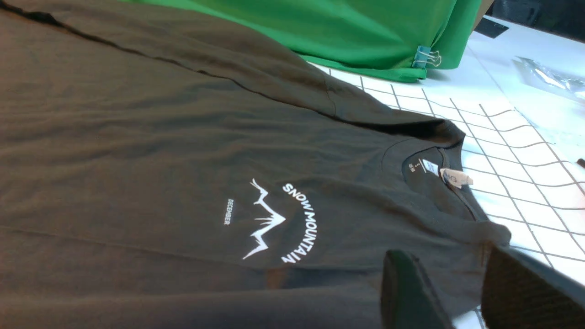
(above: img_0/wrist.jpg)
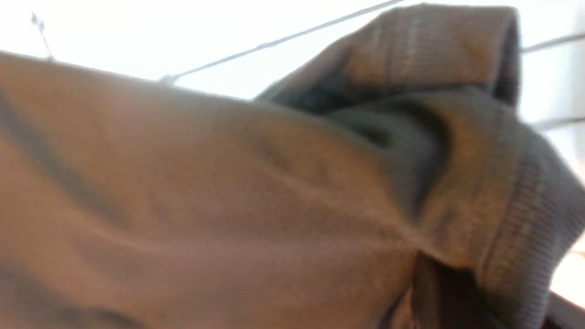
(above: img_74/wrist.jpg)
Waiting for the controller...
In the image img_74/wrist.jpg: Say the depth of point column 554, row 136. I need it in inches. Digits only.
7.8
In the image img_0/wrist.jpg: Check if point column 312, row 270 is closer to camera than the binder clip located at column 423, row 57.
yes
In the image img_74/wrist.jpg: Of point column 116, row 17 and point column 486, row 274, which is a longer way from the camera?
point column 116, row 17
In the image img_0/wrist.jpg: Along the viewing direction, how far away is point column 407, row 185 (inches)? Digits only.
16.3
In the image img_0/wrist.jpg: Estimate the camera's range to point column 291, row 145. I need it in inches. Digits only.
16.6
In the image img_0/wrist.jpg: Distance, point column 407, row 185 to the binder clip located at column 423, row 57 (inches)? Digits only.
11.9
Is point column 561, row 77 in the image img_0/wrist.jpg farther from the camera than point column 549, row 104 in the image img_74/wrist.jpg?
yes
